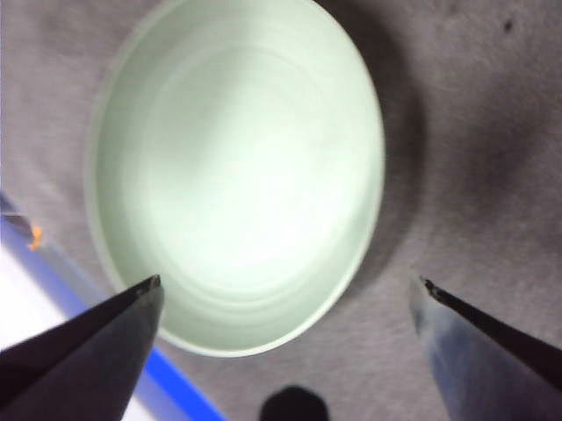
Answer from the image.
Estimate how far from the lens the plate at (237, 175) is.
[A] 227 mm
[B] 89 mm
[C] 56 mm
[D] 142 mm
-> [A] 227 mm
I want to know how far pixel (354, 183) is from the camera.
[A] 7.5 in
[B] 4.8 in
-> [A] 7.5 in
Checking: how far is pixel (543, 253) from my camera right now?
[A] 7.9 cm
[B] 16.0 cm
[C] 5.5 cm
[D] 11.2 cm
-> [B] 16.0 cm
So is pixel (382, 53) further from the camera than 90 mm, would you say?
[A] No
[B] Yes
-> [B] Yes
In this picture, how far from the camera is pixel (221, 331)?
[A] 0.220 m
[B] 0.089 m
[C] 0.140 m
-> [A] 0.220 m
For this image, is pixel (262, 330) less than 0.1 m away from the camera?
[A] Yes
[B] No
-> [B] No
